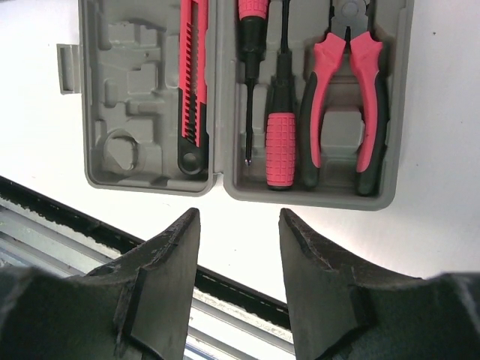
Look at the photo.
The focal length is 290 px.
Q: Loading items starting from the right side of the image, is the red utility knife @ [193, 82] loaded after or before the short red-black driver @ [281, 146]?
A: after
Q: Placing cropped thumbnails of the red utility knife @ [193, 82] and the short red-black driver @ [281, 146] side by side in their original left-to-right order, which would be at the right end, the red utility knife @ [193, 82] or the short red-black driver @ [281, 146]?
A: the short red-black driver
